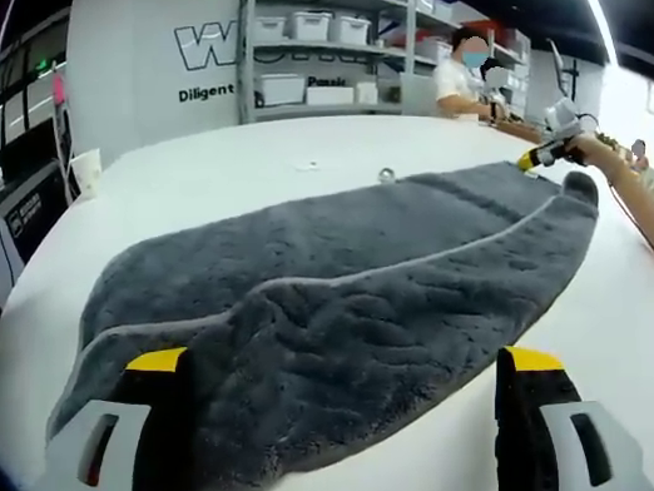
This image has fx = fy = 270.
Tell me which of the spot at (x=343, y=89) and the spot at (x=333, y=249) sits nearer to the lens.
the spot at (x=333, y=249)
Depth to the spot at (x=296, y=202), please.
11.1 in
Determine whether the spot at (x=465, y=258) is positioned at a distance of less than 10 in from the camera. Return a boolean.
true
